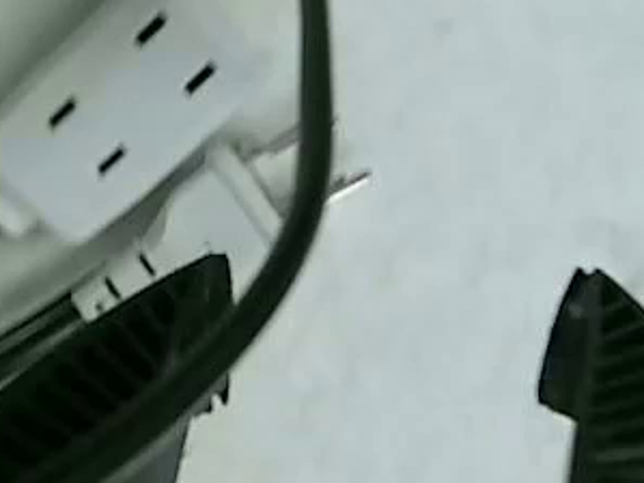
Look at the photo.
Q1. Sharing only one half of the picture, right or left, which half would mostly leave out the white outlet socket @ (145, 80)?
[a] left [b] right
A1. [b] right

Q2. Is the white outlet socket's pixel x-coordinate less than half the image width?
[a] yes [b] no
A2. [a] yes

